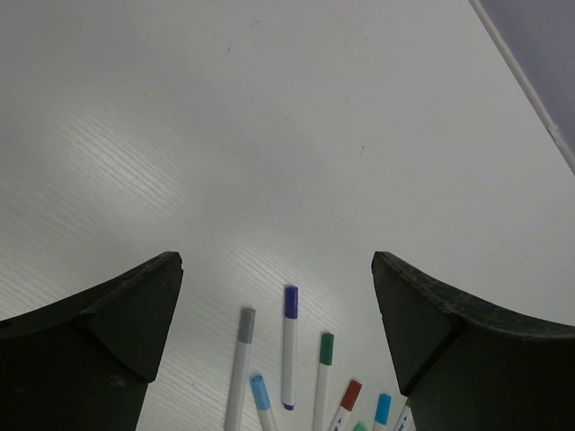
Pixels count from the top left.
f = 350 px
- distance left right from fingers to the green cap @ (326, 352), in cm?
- Roughly 4.4 cm right.
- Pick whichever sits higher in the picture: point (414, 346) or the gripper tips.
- The gripper tips are higher in the picture.
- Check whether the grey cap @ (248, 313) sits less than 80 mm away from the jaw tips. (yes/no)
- no
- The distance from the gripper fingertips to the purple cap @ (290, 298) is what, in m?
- About 0.205 m from the purple cap @ (290, 298).
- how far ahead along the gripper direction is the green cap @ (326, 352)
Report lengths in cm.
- Approx. 4.1 cm.
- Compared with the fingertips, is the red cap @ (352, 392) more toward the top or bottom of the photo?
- The red cap @ (352, 392) is nearer the bottom of the photo than the fingertips.
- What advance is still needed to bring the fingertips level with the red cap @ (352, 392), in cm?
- Around 1.2 cm forward.
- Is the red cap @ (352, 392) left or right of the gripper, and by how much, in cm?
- 7.4 cm right or so.
